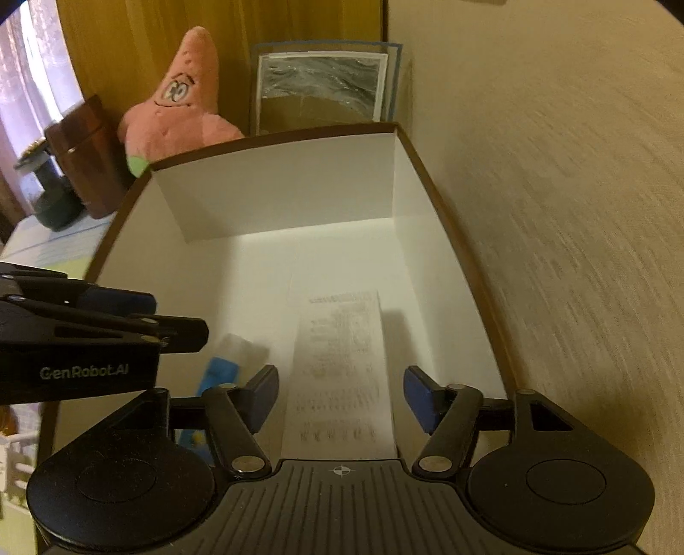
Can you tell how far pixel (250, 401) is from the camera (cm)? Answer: approx. 9.7 cm
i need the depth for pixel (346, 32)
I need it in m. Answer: approx. 0.355 m
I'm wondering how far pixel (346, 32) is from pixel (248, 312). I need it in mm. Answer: approx. 421 mm
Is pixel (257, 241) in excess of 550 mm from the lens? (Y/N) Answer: N
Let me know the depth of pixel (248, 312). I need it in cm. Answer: approx. 28.7 cm
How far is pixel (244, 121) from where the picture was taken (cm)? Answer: approx. 43.4 cm
